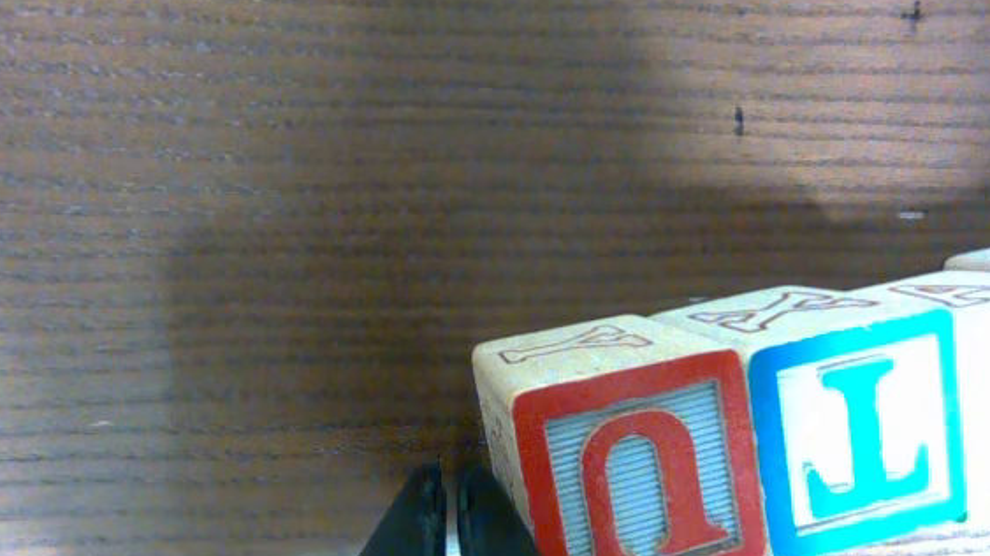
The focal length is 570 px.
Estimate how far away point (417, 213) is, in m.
0.093
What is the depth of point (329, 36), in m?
0.088
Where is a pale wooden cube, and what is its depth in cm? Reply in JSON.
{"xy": [971, 292], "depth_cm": 8.3}
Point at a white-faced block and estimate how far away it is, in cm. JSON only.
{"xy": [846, 354], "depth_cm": 7.4}
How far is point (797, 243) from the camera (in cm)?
10.2
